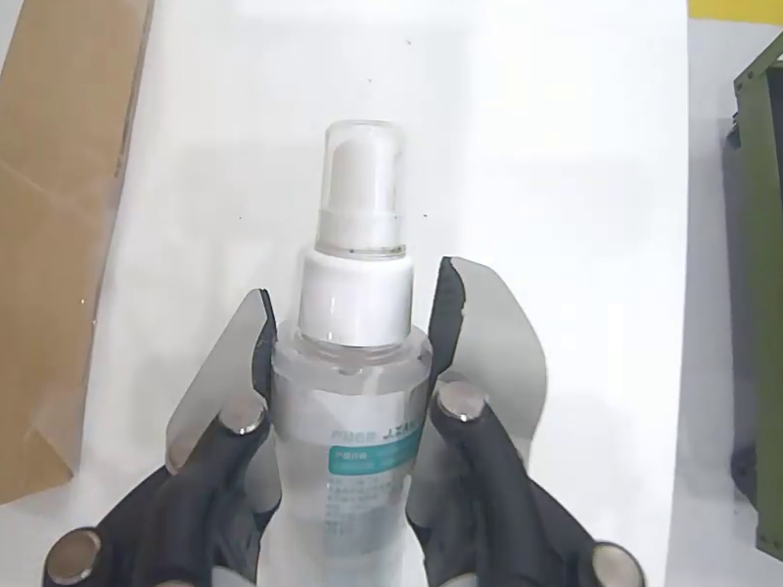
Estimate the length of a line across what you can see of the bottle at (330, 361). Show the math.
Real span ≈ 3.4 cm
Endpoints: (274, 355), (429, 372)
Span in the image = sqrt((429 - 274)^2 + (372 - 355)^2) = 156 px
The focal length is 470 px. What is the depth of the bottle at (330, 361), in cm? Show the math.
Distance from the camera = focal length * real span / span in the image = 470 * 3.4 / 156 = 10.2 cm
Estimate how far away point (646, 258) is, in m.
0.167
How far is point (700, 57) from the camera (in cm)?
76.6
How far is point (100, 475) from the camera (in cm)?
19.1
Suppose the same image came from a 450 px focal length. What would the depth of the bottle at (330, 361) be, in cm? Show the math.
Distance from the camera = focal length * real span / span in the image = 450 * 3.4 / 156 = 9.8 cm
